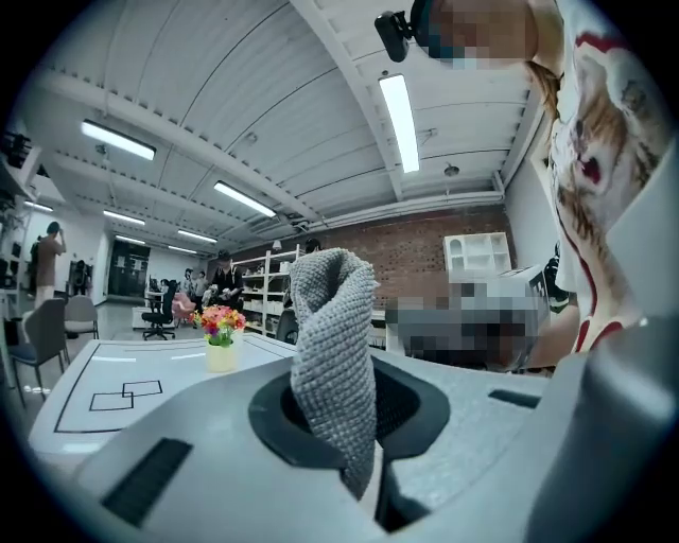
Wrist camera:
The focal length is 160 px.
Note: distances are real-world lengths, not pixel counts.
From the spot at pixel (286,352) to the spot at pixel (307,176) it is 9 feet.
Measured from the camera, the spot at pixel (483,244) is 7 feet away.
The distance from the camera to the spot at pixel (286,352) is 2 feet.
